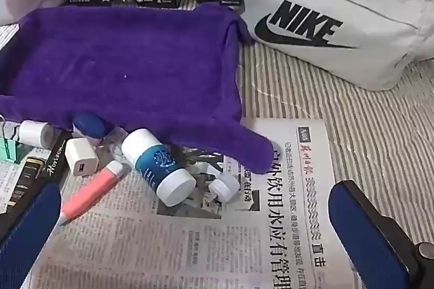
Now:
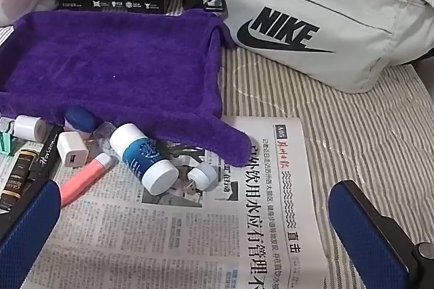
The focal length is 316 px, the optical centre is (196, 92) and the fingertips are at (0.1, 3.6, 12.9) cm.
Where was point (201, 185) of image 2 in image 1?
[223, 197]
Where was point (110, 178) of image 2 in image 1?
[122, 187]
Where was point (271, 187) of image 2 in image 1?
[295, 196]
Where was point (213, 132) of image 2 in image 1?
[232, 137]
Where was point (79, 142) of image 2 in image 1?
[89, 149]
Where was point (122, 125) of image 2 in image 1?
[134, 130]
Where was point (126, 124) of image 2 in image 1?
[138, 130]
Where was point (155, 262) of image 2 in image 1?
[171, 280]
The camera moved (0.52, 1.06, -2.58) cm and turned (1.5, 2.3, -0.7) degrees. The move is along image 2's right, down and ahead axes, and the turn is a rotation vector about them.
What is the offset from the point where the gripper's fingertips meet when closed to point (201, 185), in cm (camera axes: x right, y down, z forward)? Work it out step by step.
In image 1: (223, 197)
Lens distortion: too large to triangulate
Estimated depth: about 29.9 cm
Right of the camera: about 0.5 cm
Down from the camera: about 9.0 cm
From the fingertips = (right, down, depth) - fingertips = (0.5, 9.0, 29.9) - (0.1, 3.6, 12.9) = (0.4, 5.4, 17.0) cm
Between the fingers? no
